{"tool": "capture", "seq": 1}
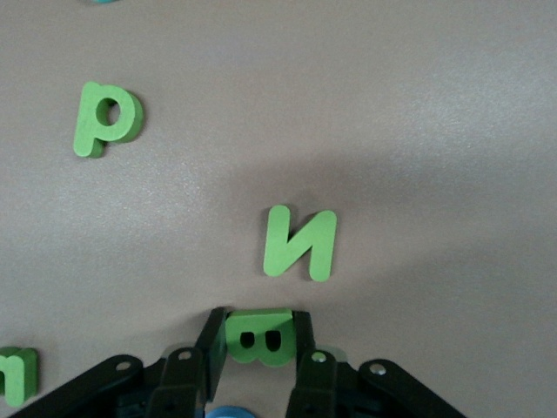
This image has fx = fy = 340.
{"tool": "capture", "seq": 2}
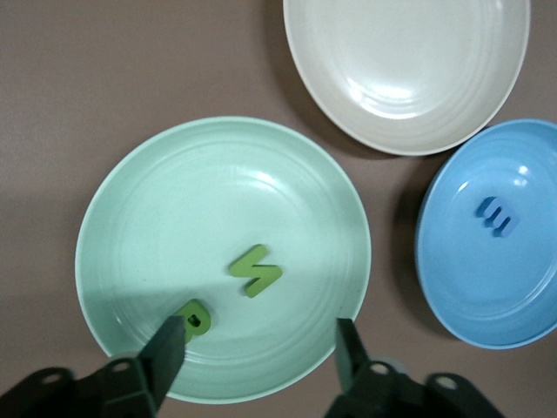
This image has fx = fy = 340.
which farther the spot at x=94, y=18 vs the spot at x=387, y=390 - The spot at x=94, y=18.
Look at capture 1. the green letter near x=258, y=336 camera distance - 15 centimeters.
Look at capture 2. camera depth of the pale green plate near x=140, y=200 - 22 centimeters.
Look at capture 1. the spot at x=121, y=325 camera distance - 16 centimeters.
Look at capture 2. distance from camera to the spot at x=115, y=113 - 22 centimeters.
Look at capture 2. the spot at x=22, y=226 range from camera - 22 centimeters.
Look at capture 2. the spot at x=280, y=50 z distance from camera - 24 centimeters.
